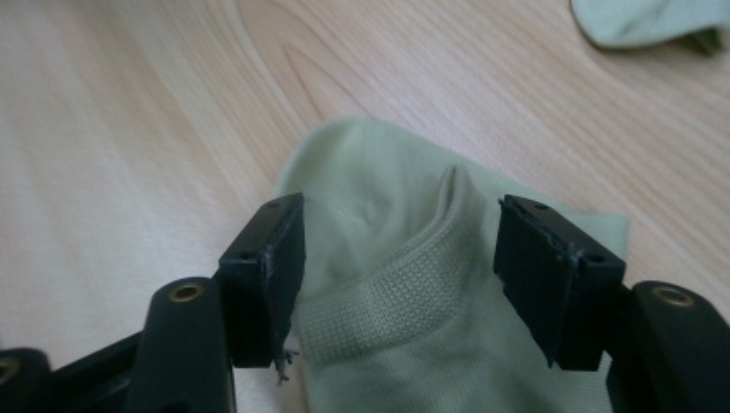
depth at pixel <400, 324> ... 82 mm
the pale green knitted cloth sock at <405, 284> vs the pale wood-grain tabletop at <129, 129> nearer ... the pale green knitted cloth sock
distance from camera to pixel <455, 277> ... 86 mm
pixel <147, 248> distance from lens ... 117 mm
